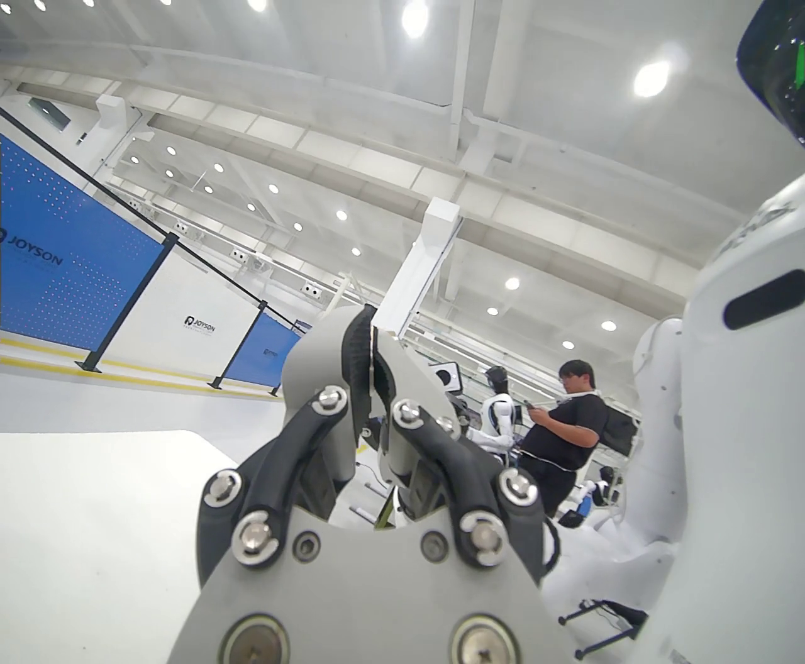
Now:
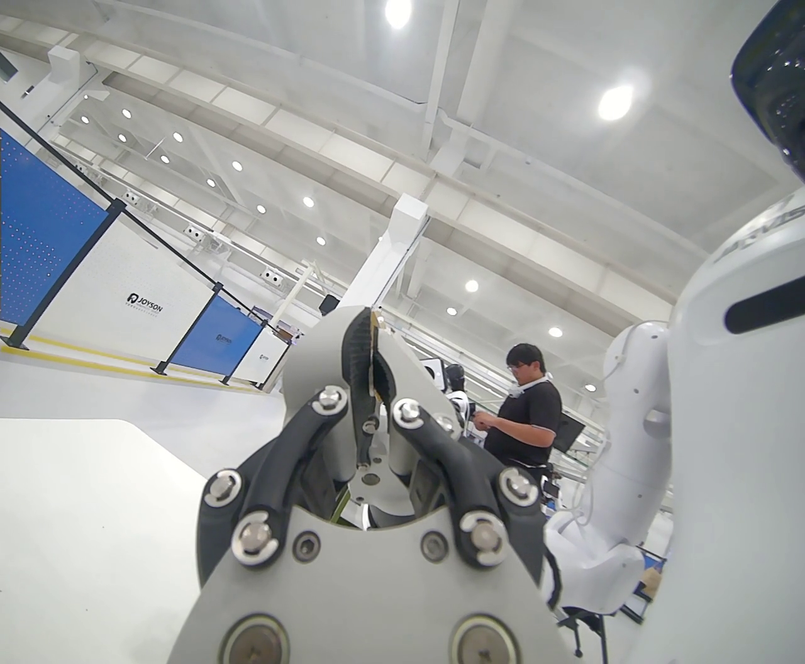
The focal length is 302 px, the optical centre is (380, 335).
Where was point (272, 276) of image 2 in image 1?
[311, 290]
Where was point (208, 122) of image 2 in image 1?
[245, 151]
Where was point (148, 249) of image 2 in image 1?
[200, 275]
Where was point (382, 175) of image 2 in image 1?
[411, 182]
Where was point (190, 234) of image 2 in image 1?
[235, 257]
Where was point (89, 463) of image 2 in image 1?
[161, 472]
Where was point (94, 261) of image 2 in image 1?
[154, 289]
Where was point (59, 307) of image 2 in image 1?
[126, 333]
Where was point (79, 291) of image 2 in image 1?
[142, 317]
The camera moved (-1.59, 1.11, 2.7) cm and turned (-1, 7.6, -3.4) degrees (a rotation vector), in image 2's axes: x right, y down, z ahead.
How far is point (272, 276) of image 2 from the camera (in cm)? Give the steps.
In image 1: (311, 290)
Lens distortion: small
Corrected for the turn = (311, 290) rotated by (1, -7.6, 3.4) degrees = (270, 277)
Shift in x = 270 - 272 = -2 px, too small to triangulate
Depth by eye ≈ 624.7 cm
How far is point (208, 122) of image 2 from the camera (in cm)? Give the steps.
In image 1: (245, 151)
Lens distortion: too large to triangulate
Depth by eye ≈ 477.4 cm
